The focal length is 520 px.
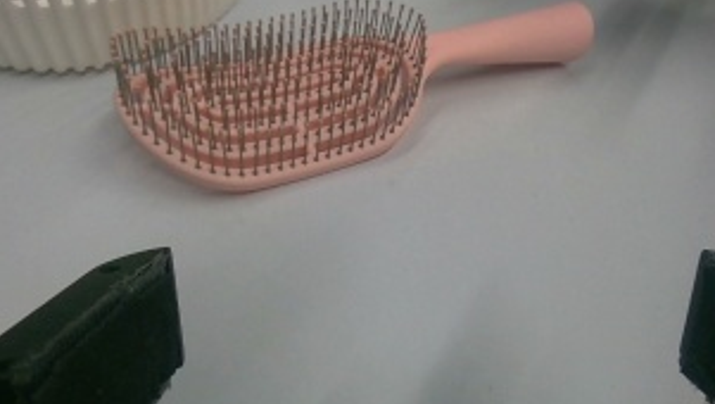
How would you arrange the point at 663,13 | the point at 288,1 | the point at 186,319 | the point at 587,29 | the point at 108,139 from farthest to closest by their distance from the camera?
the point at 663,13 > the point at 288,1 > the point at 587,29 > the point at 108,139 > the point at 186,319

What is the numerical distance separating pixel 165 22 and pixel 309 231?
0.384 ft

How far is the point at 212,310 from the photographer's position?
0.159 meters

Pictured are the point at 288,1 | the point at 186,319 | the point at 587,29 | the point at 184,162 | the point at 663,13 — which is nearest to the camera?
the point at 186,319

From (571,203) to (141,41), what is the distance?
190 mm

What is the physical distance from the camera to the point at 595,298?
0.179m

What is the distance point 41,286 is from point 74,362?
115mm

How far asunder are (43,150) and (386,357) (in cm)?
14.5

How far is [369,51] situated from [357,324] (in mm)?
128

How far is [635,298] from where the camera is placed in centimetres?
18.1

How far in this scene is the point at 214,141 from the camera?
187 millimetres

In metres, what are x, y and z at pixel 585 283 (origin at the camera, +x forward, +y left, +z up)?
(0.183, -0.083, -0.030)

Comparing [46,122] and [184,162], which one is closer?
[184,162]

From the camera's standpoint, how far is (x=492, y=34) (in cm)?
24.5

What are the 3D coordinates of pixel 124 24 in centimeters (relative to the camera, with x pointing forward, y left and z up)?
(21.4, 9.2, 7.0)

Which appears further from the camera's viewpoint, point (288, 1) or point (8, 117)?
point (288, 1)

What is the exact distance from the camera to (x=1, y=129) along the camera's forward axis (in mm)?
200

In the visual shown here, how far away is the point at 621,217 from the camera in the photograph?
8.18 inches

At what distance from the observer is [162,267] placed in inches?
3.20

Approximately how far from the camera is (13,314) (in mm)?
151

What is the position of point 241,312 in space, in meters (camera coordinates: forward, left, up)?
(0.160, 0.036, -0.034)

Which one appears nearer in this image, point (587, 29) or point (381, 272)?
point (381, 272)

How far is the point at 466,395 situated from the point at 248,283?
3.02 inches
